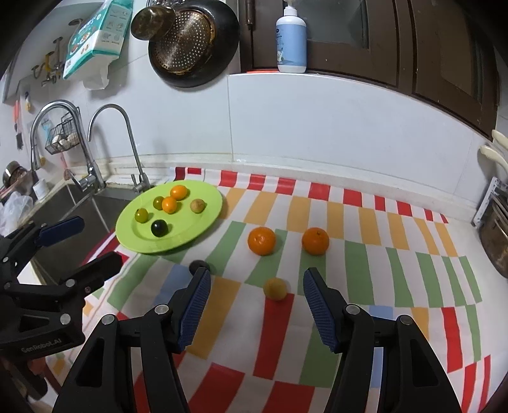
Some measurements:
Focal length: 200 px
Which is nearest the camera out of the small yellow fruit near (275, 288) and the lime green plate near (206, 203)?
small yellow fruit
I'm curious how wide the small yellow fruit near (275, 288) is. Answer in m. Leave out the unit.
0.030
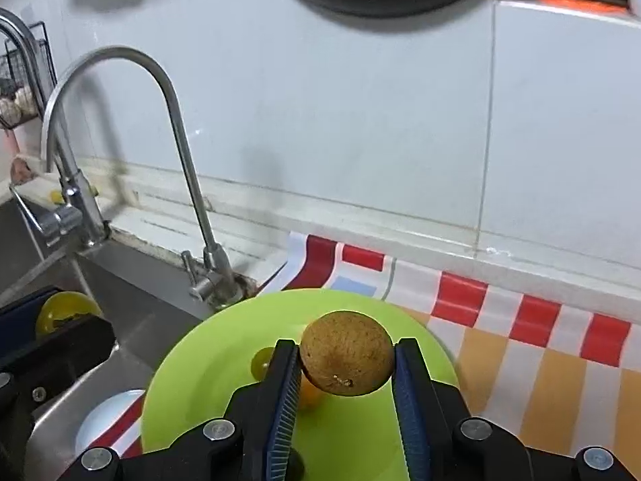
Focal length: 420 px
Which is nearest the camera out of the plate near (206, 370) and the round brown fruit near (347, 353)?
round brown fruit
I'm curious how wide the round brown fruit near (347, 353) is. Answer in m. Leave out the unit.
0.026
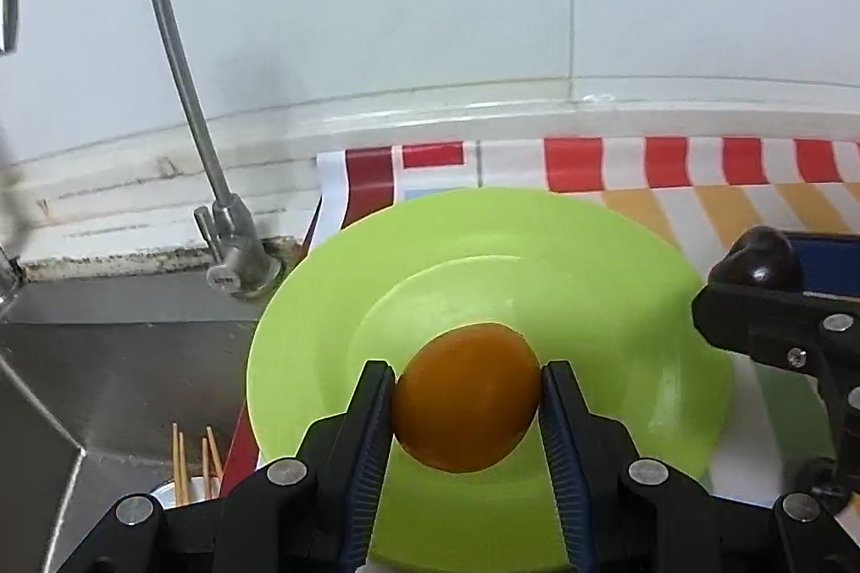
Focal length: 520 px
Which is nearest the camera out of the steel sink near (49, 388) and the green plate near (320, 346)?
green plate
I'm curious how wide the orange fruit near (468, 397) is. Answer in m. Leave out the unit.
0.031
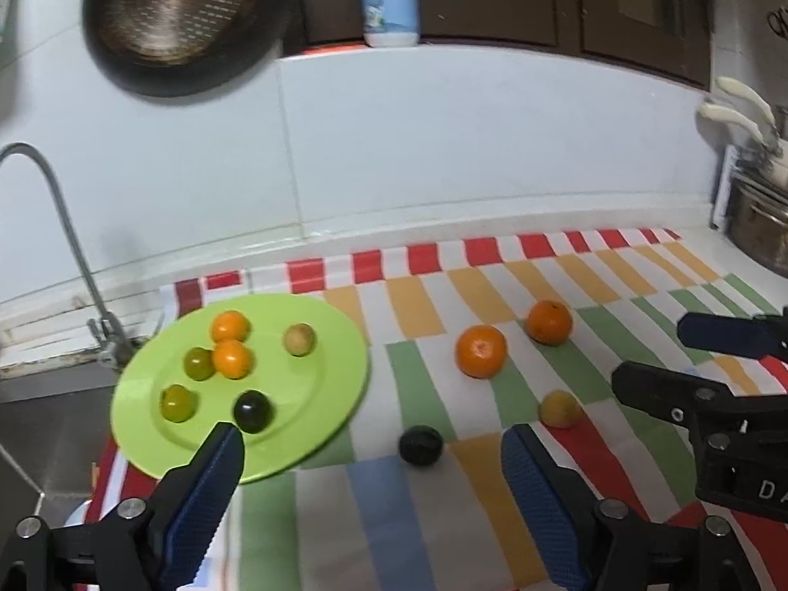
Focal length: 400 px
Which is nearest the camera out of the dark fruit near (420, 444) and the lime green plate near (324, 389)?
dark fruit
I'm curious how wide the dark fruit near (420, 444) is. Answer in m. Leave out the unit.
0.028
